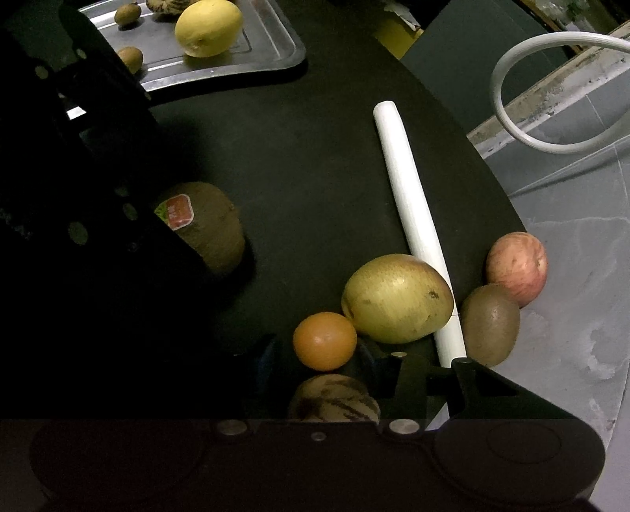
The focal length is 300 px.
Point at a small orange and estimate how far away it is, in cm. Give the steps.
Pixel: (324, 340)
Opposite edges: (295, 352), (356, 331)
Apparent span = √((356 - 295)² + (352 - 331)²) = 65 px
Real span ≈ 3.5 cm
Depth = focal length × real span / apparent span = 300 × 3.5 / 65 = 16.2 cm
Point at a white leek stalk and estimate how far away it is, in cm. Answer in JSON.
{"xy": [414, 220], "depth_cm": 20.3}
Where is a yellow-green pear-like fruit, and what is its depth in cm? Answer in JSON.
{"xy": [398, 297], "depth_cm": 15.2}
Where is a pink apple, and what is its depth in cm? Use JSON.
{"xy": [517, 268], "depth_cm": 20.6}
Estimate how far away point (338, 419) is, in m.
0.129
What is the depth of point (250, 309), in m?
0.173
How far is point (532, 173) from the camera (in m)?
0.436
